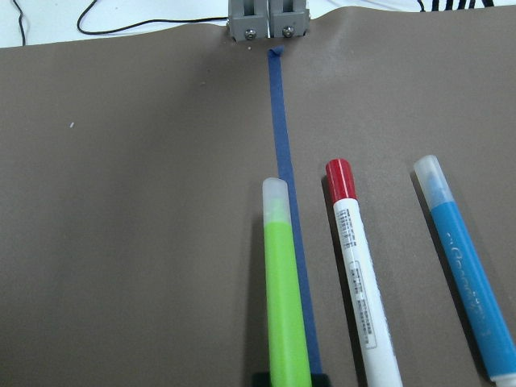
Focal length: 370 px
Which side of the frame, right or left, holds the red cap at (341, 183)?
right
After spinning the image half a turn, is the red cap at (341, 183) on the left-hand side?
yes
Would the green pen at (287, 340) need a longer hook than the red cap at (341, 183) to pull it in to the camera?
no
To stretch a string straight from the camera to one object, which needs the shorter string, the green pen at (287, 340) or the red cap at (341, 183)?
the green pen
